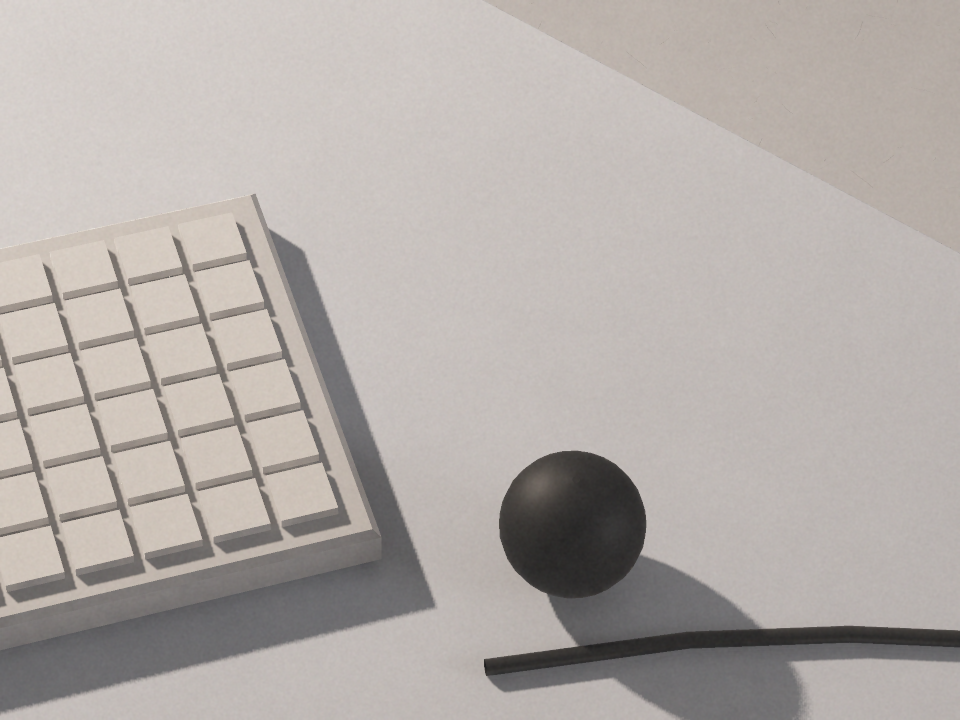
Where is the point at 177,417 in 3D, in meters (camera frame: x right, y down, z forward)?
(-0.084, 0.016, 0.993)

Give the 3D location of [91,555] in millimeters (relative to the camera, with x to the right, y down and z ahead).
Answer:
(-104, 52, 963)

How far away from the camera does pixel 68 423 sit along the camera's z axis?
991 millimetres

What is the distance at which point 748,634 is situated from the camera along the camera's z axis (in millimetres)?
967

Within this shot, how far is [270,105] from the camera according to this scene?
109.1 centimetres

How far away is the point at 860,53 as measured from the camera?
7.437 ft

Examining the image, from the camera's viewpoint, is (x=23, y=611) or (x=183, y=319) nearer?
(x=23, y=611)

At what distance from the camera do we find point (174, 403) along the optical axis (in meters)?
0.996

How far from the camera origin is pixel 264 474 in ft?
3.232

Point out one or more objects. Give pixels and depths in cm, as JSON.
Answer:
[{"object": "ball", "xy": [572, 524], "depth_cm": 95.0}]

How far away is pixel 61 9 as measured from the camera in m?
1.114

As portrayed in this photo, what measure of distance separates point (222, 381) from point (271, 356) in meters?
0.016

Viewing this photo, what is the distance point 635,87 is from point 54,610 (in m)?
0.263

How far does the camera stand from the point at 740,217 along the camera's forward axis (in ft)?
3.502

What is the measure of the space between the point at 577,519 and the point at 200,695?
0.111m

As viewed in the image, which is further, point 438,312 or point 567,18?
point 567,18

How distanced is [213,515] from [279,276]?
8.9 cm

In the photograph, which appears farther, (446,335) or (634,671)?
(446,335)
